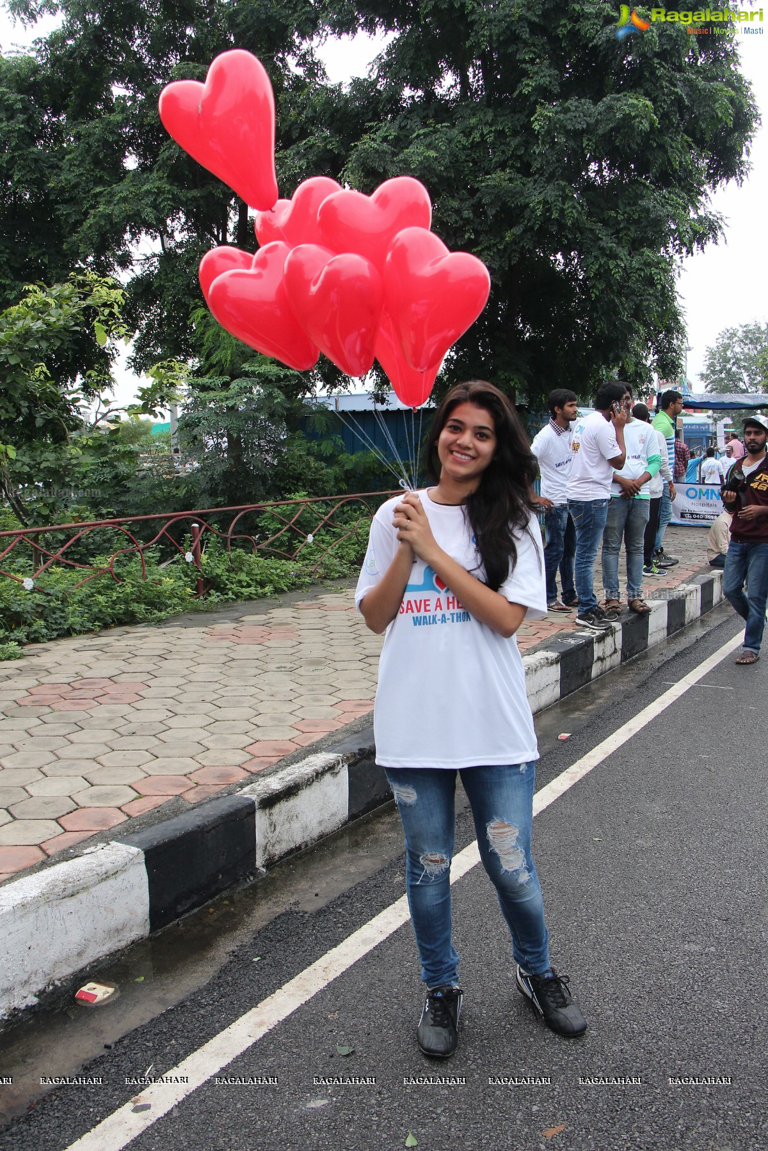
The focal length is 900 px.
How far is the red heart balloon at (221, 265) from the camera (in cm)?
314.5
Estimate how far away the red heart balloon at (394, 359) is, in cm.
284.0
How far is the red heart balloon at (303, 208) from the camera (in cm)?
302.0
